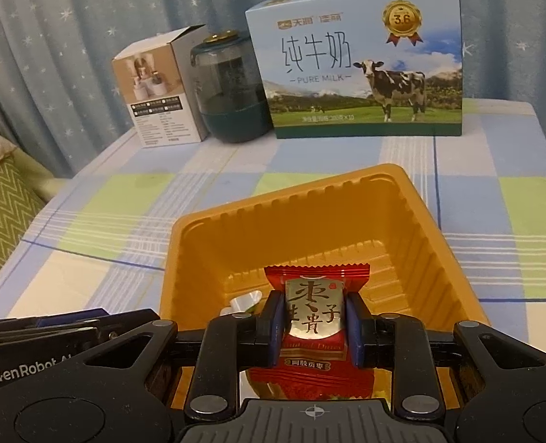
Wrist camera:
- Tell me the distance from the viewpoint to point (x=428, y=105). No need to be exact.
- ~17 in
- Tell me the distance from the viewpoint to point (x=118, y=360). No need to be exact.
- ~3 in
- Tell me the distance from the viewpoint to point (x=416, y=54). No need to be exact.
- ~15 in
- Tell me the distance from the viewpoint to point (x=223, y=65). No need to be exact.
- ~19 in
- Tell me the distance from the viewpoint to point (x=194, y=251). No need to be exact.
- ~13 in
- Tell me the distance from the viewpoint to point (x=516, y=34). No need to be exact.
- ~18 in
